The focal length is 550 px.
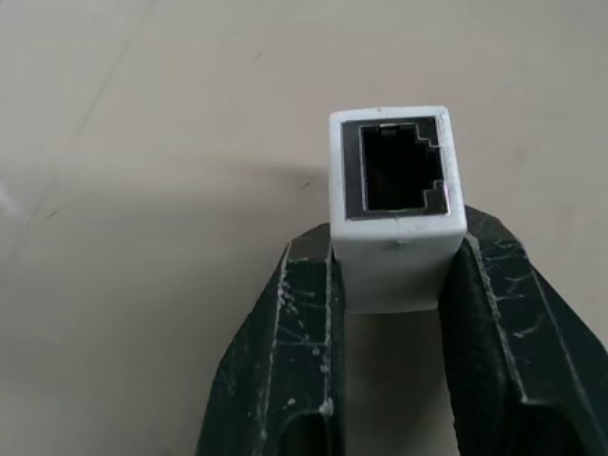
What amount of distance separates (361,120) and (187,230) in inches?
1.90

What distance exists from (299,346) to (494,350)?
0.073ft

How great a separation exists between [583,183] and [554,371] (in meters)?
0.062

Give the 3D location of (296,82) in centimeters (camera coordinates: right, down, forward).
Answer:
(-0.2, -3.5, 13.0)

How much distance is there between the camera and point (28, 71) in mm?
141

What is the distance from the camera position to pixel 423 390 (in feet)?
0.294

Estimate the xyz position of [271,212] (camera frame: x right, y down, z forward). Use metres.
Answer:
(-0.007, -0.003, 0.113)

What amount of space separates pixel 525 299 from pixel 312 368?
2.7cm

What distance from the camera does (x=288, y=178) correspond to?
0.381 ft

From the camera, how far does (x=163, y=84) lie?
0.134 m

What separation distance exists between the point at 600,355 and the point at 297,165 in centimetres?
7.3

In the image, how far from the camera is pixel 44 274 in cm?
11.4

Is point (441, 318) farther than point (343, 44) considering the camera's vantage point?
No

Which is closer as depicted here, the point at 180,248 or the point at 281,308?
the point at 281,308

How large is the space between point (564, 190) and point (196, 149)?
0.079m

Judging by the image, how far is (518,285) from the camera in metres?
0.068

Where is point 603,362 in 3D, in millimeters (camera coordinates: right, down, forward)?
(34, 15, 60)

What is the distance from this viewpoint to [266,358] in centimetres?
6.3

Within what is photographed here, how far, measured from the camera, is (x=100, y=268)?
113mm

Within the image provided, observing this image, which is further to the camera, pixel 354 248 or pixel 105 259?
pixel 105 259

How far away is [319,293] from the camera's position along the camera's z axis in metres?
0.070

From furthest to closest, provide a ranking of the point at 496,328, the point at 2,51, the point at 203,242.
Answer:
the point at 2,51, the point at 203,242, the point at 496,328

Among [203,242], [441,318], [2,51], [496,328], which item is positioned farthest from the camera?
[2,51]
